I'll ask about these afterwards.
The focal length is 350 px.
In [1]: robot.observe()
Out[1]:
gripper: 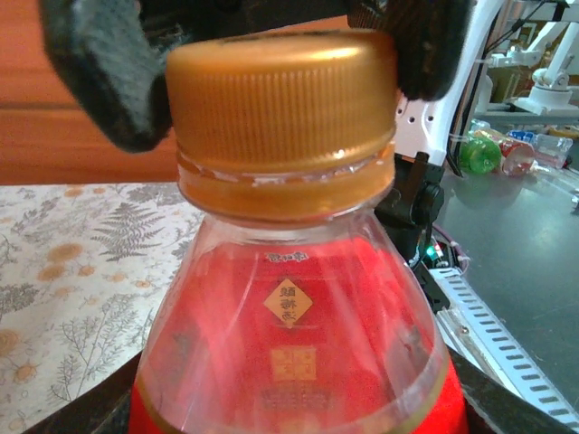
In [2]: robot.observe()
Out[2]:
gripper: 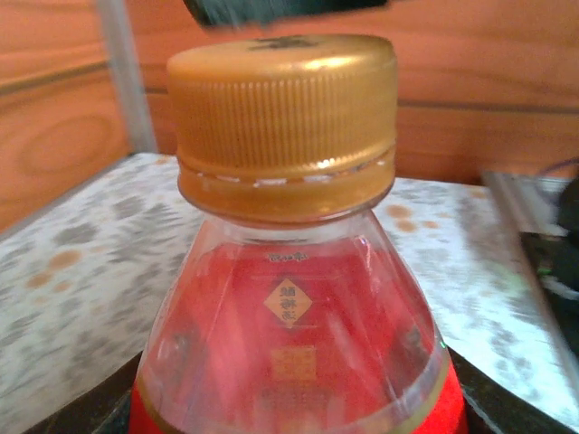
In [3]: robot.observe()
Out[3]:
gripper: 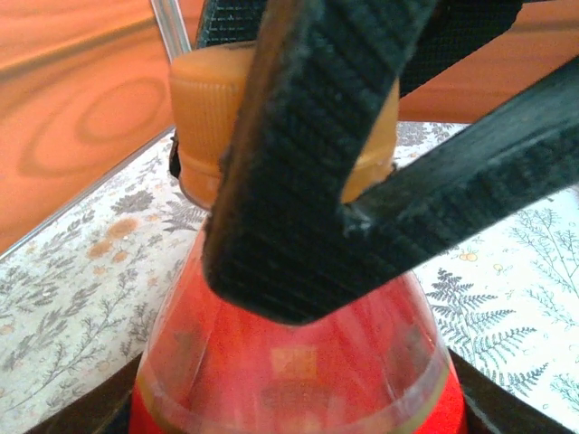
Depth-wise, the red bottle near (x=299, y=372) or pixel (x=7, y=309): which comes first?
The red bottle near (x=299, y=372).
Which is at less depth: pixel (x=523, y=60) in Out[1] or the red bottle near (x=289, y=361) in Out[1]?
The red bottle near (x=289, y=361) in Out[1].
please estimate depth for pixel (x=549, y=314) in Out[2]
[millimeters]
380 mm.
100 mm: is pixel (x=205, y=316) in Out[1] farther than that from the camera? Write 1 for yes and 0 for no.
0
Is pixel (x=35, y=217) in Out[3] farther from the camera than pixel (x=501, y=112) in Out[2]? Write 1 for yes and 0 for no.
0
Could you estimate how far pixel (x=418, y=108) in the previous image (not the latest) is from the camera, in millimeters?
634 mm.
